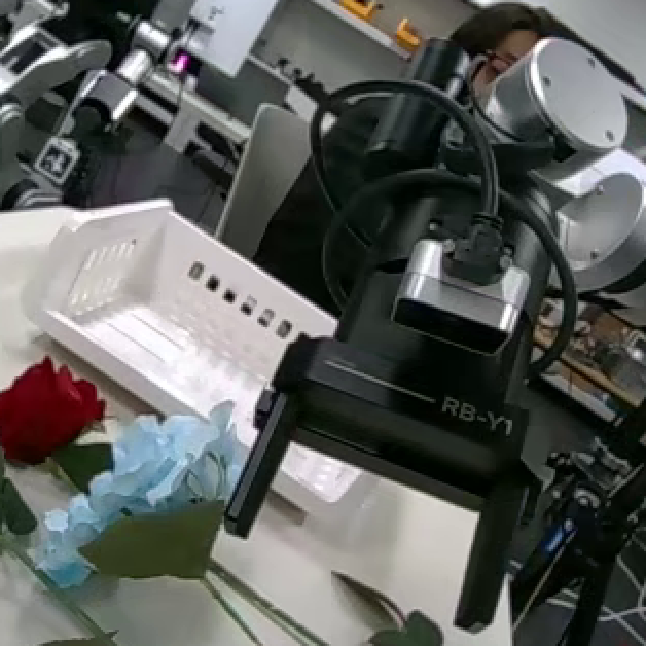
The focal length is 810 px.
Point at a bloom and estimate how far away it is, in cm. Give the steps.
Location: (151, 463)
Endpoints: (41, 540), (231, 429)
Span in pixels = sqrt((231 - 41)**2 + (540 - 429)**2) = 220 px
Real span ~ 13.7 cm
Depth = focal length * real span / span in pixels = 810 * 13.7 / 220 = 50.4 cm
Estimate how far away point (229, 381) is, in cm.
90.5
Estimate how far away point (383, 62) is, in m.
5.83
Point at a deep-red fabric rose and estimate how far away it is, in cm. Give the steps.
Location: (44, 410)
Endpoints: (18, 380), (67, 443)
Span in pixels = sqrt((67 - 18)**2 + (443 - 380)**2) = 80 px
Real span ~ 5.8 cm
Depth = focal length * real span / span in pixels = 810 * 5.8 / 80 = 58.7 cm
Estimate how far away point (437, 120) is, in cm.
41.1
